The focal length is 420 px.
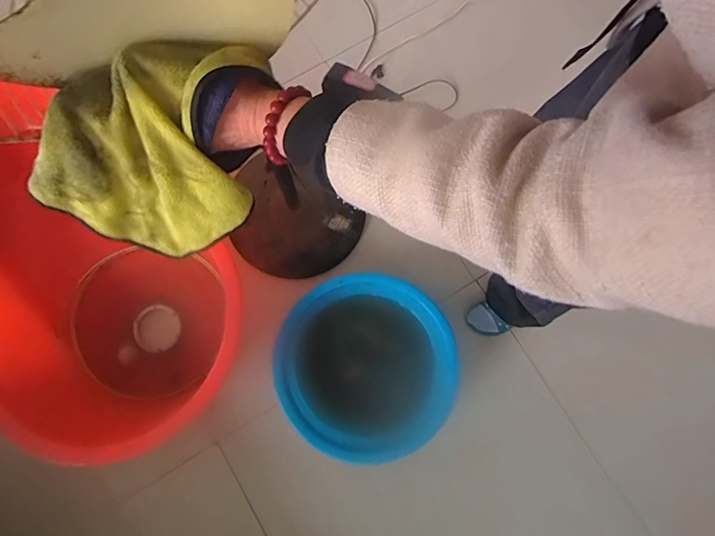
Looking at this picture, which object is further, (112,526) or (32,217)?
(112,526)

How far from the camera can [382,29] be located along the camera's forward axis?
52.74 inches

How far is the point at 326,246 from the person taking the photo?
116.4cm

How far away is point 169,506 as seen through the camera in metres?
1.61

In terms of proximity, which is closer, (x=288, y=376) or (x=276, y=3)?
(x=276, y=3)

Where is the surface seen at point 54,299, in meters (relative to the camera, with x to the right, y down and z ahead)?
(-0.783, 0.081, 1.076)

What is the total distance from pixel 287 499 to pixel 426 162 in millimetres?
1591

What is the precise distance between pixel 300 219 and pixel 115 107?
0.82 meters

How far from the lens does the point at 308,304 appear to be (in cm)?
103.7

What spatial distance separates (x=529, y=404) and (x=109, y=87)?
1.34m

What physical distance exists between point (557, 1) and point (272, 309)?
1.38 meters

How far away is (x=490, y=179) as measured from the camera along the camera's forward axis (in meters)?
0.23

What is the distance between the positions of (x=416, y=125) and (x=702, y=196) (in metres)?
0.17

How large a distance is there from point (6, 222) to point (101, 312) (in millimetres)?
311

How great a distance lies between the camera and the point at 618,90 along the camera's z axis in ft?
1.27

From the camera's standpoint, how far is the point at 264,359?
119.2 cm

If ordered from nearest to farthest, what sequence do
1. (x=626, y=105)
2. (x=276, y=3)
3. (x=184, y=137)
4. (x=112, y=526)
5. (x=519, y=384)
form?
1. (x=626, y=105)
2. (x=276, y=3)
3. (x=184, y=137)
4. (x=519, y=384)
5. (x=112, y=526)

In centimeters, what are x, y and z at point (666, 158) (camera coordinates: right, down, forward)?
(12.0, -4.3, 16.3)

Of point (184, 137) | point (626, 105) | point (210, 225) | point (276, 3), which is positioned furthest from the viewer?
point (210, 225)

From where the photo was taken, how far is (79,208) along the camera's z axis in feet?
1.22

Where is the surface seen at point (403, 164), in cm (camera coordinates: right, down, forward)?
(3.0, -6.7, 27.0)

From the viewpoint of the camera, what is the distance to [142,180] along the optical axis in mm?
372

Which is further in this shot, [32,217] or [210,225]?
[32,217]
